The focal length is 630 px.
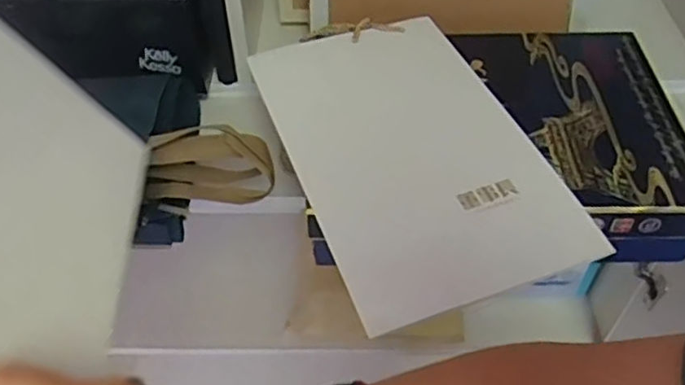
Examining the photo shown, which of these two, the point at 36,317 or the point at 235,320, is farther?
the point at 235,320

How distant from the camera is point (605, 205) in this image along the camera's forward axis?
557 millimetres

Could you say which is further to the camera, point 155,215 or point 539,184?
point 155,215

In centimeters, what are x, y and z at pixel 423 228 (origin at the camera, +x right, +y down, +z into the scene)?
(7.0, 3.1, 54.4)

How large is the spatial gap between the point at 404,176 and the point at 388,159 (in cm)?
2.2

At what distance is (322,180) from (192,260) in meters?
0.48

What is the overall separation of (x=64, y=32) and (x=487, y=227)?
49.7cm

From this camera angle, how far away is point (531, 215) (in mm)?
554

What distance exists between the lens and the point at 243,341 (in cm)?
101.5

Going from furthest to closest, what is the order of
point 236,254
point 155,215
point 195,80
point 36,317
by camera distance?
point 236,254 > point 195,80 > point 155,215 > point 36,317

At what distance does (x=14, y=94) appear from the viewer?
0.37 m

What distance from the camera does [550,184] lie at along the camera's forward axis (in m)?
0.57

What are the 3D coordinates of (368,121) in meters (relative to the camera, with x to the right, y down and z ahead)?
(0.025, -0.069, 0.612)

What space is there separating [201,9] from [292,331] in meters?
0.53

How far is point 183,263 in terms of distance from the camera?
983 millimetres

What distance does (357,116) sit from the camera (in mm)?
618

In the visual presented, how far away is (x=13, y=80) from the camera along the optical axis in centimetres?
37.0

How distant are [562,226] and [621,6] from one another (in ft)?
1.44

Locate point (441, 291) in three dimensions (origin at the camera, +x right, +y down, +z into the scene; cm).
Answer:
(8.0, 8.0, 50.5)

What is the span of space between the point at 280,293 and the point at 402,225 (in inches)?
19.55

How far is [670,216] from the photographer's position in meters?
0.56

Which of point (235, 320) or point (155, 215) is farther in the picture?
point (235, 320)

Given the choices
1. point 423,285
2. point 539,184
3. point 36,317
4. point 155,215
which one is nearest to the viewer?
point 36,317
